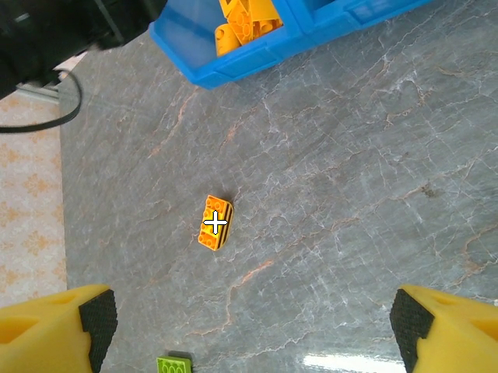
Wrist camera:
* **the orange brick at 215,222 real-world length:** 6 cm
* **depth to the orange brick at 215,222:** 38 cm
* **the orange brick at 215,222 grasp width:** 4 cm
